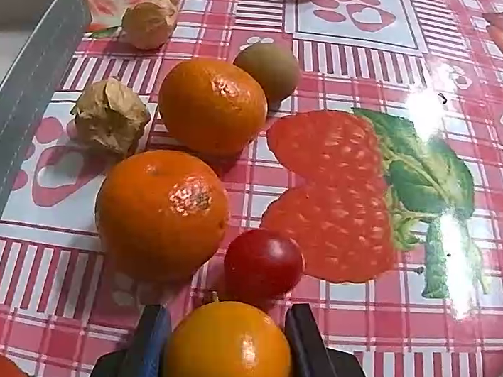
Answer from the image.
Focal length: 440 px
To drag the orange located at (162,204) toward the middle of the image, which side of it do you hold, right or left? Right
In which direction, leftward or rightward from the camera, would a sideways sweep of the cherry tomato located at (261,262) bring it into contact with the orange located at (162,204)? Leftward
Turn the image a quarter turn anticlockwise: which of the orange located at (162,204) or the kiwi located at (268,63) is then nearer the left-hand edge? The kiwi
